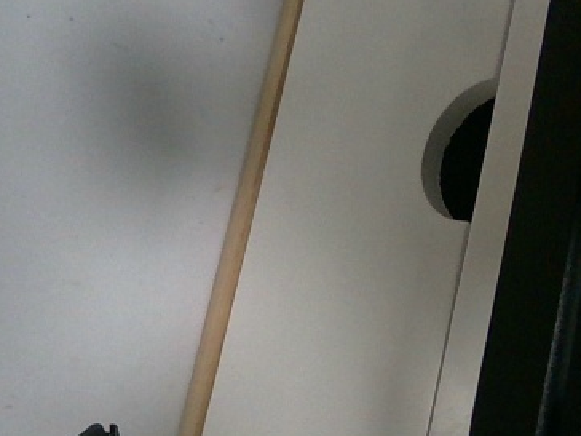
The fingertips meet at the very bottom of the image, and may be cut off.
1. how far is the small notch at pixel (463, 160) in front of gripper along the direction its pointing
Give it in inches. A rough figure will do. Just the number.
3
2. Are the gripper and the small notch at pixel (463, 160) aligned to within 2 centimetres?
no
